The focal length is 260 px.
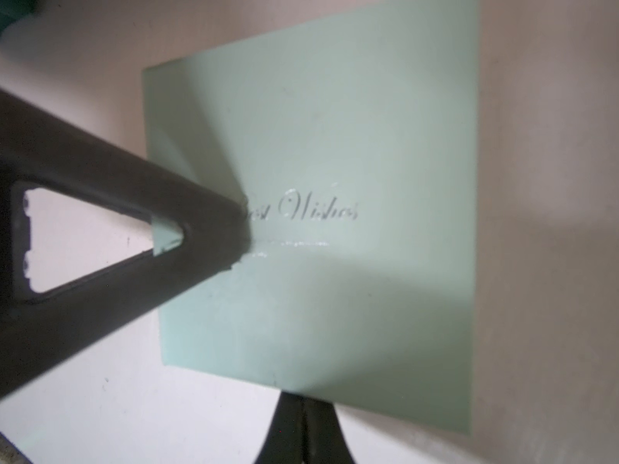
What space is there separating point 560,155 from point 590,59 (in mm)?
23

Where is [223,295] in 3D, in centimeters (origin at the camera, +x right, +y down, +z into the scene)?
(-2.7, 1.9, 8.1)

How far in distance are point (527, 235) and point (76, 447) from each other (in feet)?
0.85

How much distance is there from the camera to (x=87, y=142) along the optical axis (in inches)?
2.02

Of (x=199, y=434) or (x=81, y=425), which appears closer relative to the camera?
(x=199, y=434)

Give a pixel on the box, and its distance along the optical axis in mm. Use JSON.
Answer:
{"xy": [365, 120], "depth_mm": 69}

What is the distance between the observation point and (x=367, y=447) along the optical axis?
4.00 inches

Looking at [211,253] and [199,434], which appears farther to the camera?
[199,434]

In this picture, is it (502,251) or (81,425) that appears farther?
(81,425)

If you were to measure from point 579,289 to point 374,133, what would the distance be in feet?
0.24

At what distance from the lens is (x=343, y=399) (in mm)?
72

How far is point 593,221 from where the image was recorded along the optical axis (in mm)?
77

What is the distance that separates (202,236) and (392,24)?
7.1cm

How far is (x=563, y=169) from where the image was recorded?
0.08 m

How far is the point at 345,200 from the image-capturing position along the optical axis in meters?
0.07

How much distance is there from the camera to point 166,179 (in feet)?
0.21

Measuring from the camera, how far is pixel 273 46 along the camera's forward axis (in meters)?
0.07

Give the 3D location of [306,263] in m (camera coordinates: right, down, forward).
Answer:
(-0.001, 0.008, 0.073)
